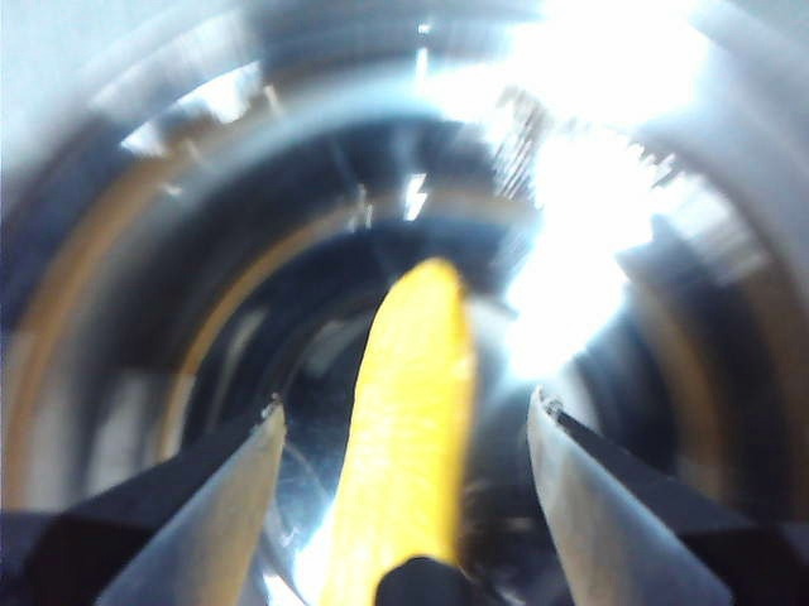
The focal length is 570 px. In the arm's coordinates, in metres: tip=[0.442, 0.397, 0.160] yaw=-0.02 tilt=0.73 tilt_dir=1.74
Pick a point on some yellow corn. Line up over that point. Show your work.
Yellow corn: pixel (411, 417)
Going straight down, the gripper lands at: (442, 456)
Offset right in the image ≈ -0.009 m
Offset up in the image ≈ 0.011 m
Image right, in the arm's axes = (cos(yaw), sin(yaw)) = (cos(-0.02), sin(-0.02)) = (1.000, -0.020)
Image up, in the arm's axes = (-sin(yaw), cos(yaw)) = (0.020, 1.000)
Move = offset right × image right + offset up × image up = -0.009 × (1.000, -0.020) + 0.011 × (0.020, 1.000) = (-0.009, 0.011) m
New position = tip + move = (0.442, 0.397) + (-0.009, 0.011) = (0.433, 0.408) m
Distance to move = √((-0.009)² + 0.011²) = 0.014 m
Lined up to begin with (within 0.02 m)? 0.014 < 0.02, so yes
